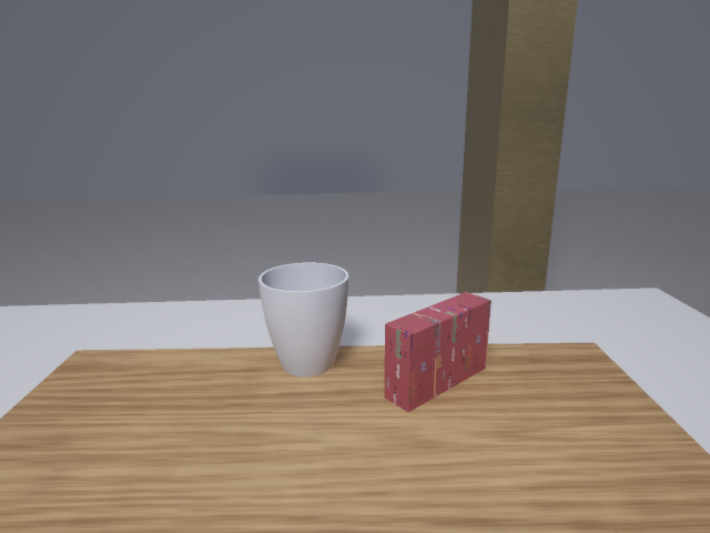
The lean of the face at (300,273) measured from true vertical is 2°.
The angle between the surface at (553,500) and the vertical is 90°.
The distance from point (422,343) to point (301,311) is 0.086 metres.
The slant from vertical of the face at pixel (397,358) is 0°.
